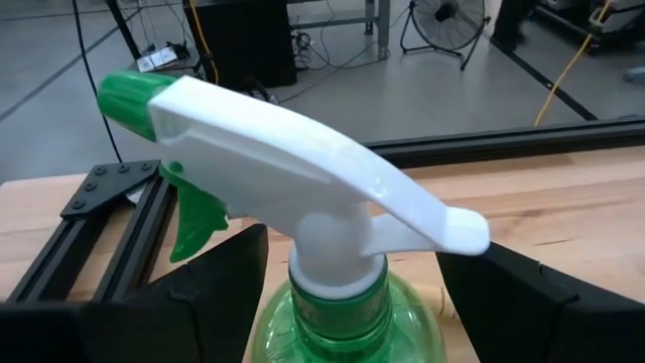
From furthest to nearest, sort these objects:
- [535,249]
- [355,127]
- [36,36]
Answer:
[36,36], [355,127], [535,249]

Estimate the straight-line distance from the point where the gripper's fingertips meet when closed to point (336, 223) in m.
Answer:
0.035

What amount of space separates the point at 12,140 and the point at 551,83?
346.2 centimetres

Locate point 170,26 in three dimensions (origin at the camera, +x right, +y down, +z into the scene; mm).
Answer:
(-1416, -1445, 2965)

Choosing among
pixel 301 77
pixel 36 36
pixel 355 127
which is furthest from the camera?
pixel 36 36

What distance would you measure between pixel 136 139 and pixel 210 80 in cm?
59.4

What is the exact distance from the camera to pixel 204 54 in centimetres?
202.3

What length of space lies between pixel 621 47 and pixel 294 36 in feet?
7.791

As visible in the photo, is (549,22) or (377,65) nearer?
(377,65)

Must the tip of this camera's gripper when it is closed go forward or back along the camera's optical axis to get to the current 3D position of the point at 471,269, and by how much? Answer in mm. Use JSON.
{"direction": "back", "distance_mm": 25}

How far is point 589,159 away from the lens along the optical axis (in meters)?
0.290

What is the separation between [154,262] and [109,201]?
7.0 cm

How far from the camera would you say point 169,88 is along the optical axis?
7.3 centimetres

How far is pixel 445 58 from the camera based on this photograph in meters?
2.462

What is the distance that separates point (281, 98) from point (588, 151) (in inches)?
80.59

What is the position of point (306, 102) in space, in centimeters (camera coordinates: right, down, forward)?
(-12.0, -53.7, 213.9)

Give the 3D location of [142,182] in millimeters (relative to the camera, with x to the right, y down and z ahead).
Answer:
(-155, -2, 276)

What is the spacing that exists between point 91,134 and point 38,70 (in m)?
1.522

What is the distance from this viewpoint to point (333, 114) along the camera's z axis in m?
2.003

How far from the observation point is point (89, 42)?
3208mm

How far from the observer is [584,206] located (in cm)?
25.1

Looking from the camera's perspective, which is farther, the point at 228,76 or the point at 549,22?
the point at 549,22

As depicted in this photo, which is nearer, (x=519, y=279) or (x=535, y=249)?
(x=519, y=279)

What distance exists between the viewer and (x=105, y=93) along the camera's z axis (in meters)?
0.074

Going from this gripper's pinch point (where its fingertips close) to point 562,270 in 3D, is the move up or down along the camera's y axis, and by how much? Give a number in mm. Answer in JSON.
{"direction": "down", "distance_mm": 38}

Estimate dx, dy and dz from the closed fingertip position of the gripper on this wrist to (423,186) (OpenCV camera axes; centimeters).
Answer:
(7.4, -1.8, 16.9)

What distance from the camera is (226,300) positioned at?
7.4 centimetres
